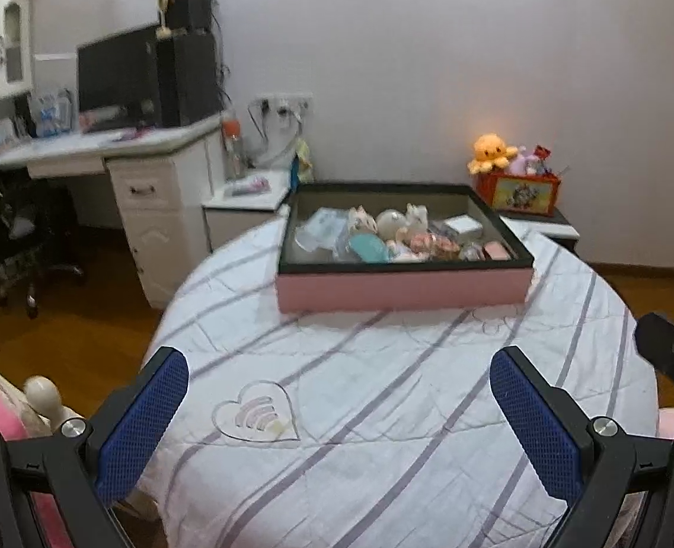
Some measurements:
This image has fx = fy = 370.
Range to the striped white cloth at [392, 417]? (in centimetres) 26.8 cm
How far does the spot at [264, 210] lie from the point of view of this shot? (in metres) 1.302 m
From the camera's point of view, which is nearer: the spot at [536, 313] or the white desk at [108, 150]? The spot at [536, 313]
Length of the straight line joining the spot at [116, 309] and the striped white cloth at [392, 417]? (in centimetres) 155.5 cm
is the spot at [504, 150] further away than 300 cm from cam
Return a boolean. False
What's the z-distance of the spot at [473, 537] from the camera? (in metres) 0.179 m
